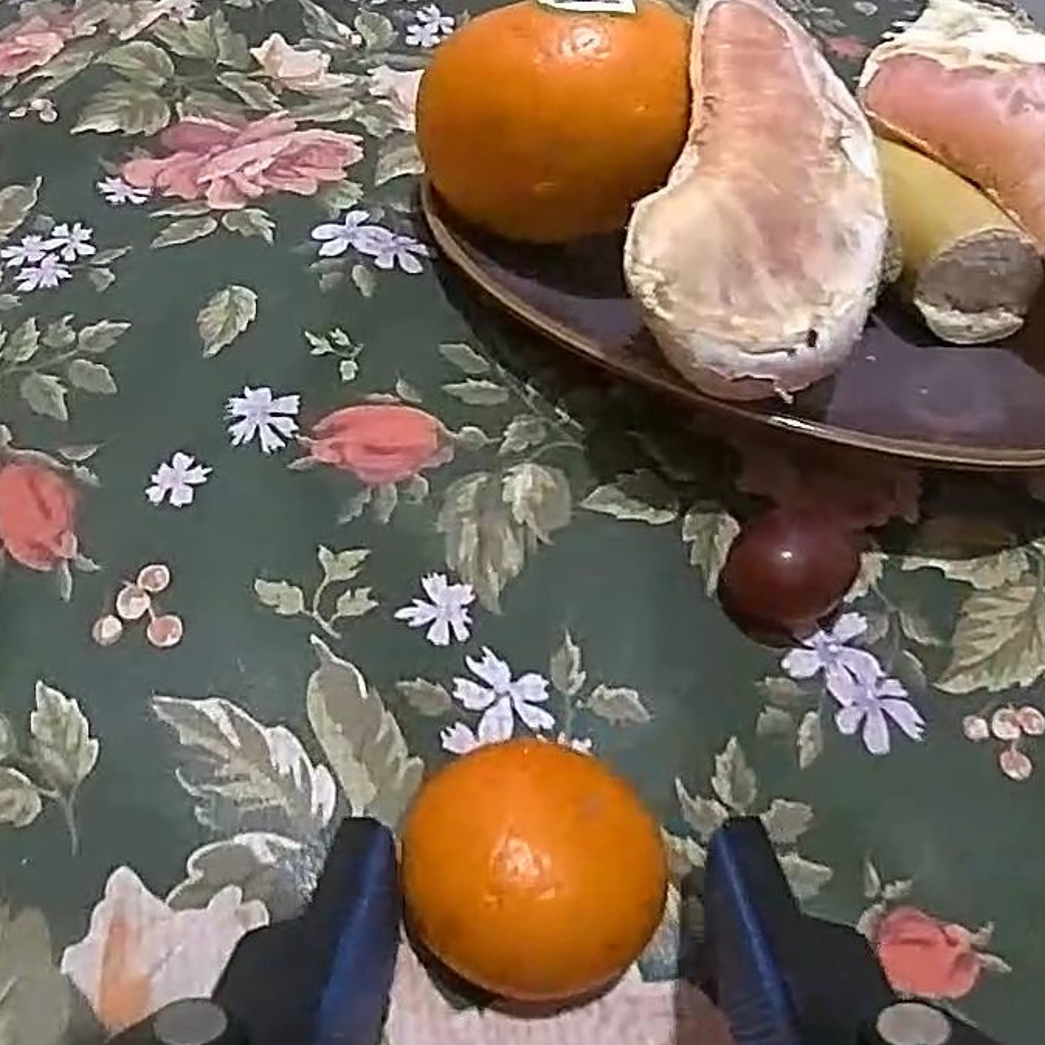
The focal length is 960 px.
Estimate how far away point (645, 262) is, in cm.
13.9
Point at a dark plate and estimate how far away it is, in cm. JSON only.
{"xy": [1041, 399], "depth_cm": 19.2}
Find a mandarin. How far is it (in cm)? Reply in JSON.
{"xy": [534, 867], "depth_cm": 10.5}
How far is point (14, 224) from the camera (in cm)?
17.9
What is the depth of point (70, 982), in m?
0.101
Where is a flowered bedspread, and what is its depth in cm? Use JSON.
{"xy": [25, 532], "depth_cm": 13.8}
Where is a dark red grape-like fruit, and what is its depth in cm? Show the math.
Position in the image: (791, 566)
Edge pixels: (776, 632), (802, 512)
Apparent size = sqrt((802 - 776)^2 + (632 - 512)^2) = 123 px
Physical size ≈ 2.1 cm
Depth = focal length * physical size / apparent size = 960 * 2.1 / 123 = 16.4 cm
